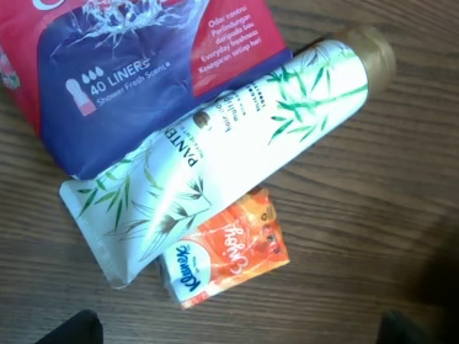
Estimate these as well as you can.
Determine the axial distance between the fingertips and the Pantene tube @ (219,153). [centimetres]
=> 12.7 centimetres
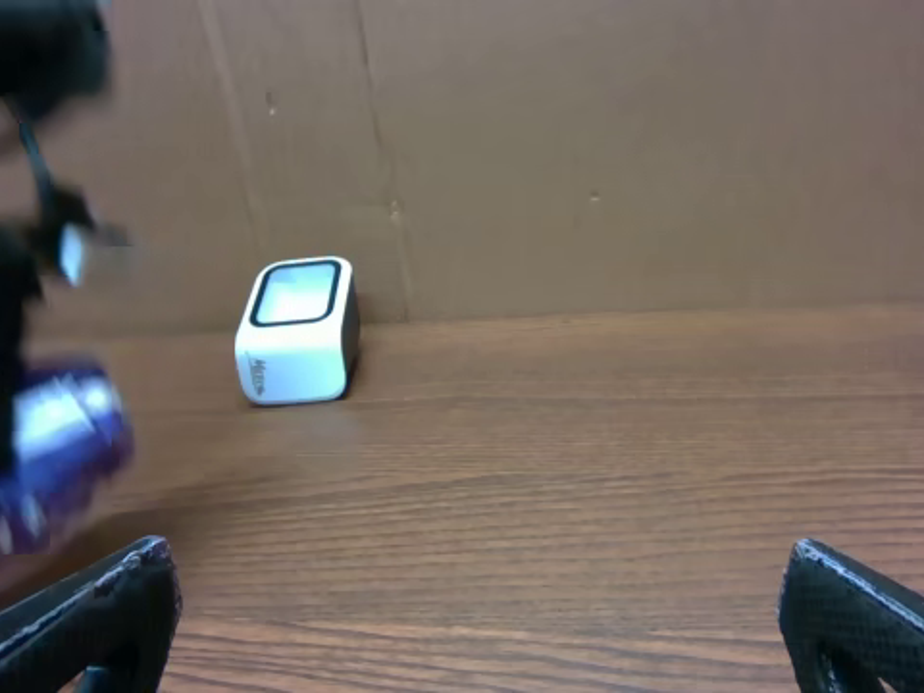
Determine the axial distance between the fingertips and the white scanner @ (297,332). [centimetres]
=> 39.4 centimetres
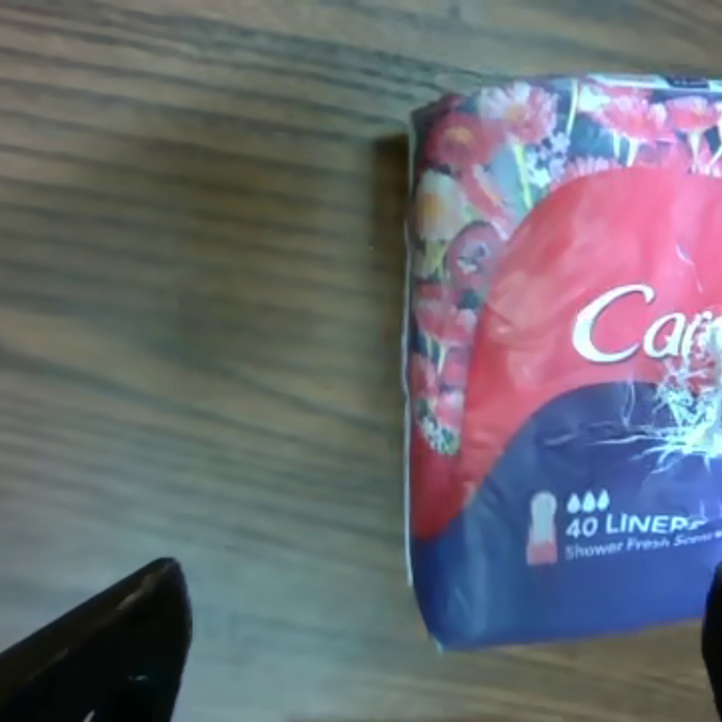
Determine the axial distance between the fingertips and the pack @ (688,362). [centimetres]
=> 3.9 centimetres
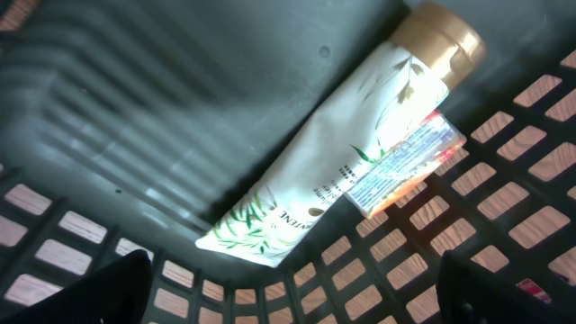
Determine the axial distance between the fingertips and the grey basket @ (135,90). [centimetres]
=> 10.4 centimetres
